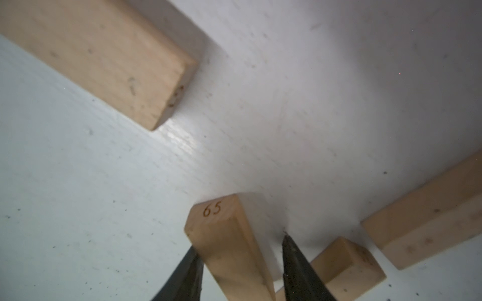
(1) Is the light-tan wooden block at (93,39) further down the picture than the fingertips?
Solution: no
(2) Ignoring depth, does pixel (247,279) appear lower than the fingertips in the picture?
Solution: yes
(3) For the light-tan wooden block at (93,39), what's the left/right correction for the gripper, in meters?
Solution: left by 0.040m
